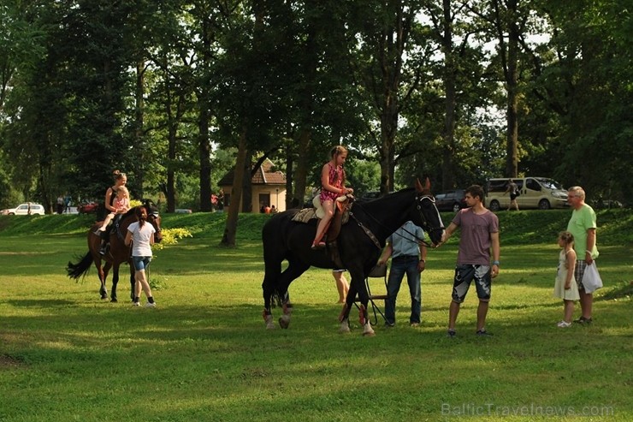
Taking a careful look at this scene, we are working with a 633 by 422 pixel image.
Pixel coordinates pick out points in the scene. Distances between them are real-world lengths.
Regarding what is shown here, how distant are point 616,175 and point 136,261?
2743cm

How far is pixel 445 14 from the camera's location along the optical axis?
53.2m

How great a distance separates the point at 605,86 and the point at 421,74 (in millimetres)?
18006

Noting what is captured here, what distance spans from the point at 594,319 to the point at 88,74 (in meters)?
42.2

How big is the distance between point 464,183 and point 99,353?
66.4m

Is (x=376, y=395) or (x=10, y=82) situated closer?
(x=376, y=395)

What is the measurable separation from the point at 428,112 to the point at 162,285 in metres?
40.6

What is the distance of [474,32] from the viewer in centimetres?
5444

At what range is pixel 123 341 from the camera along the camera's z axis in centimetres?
1214

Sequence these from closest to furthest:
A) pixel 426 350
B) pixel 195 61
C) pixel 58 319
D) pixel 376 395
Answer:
pixel 376 395, pixel 426 350, pixel 58 319, pixel 195 61

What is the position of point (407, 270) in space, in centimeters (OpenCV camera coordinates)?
(153, 101, 1366)

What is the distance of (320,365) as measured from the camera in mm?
9891

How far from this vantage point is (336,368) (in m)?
9.62

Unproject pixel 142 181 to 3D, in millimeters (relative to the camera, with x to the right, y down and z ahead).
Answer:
(-11024, -1896, 51406)

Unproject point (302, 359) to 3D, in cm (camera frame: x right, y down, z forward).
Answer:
(-18, 190, 1041)

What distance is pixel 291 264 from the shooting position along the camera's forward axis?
14375mm

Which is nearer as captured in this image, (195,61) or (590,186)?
(590,186)

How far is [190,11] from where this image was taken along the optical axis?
1836 inches

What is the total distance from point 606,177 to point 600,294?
2322 centimetres

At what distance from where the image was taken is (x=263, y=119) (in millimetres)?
34469

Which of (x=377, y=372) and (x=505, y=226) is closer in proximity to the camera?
(x=377, y=372)

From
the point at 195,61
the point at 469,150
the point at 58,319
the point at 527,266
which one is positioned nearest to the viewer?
the point at 58,319

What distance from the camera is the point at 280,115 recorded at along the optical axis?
113ft
